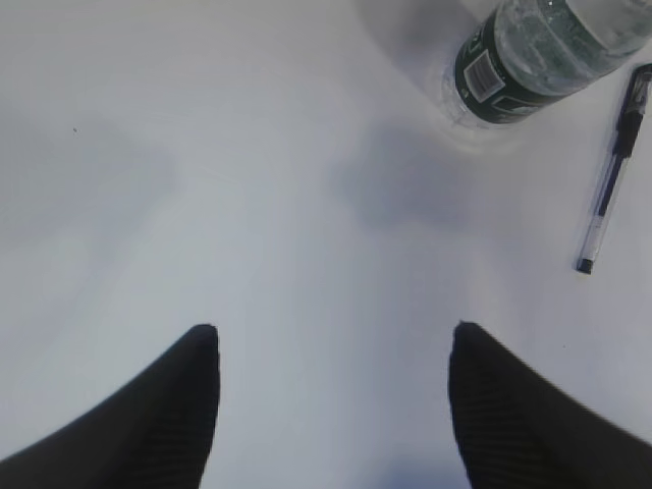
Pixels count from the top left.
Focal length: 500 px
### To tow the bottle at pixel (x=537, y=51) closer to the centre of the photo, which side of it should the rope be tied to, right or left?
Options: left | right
left

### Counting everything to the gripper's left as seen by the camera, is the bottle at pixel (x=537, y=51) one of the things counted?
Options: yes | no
no

